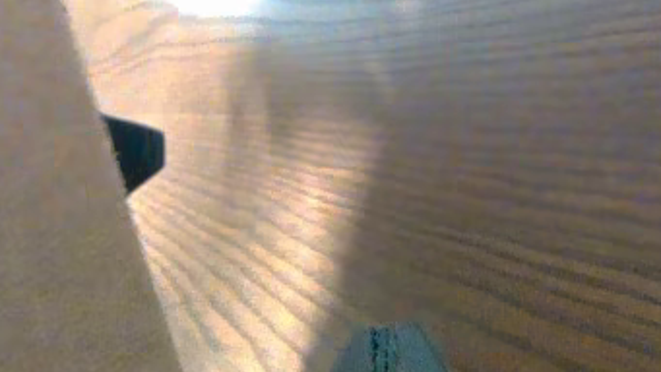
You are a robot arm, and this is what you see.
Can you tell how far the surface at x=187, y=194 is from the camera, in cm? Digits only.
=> 46.7
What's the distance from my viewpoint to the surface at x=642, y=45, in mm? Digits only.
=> 184
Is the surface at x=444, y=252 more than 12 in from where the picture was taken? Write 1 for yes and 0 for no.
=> 0
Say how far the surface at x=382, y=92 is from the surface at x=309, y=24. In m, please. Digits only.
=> 0.100
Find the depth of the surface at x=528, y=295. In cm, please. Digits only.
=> 20.1
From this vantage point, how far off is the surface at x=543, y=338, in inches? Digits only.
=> 7.6
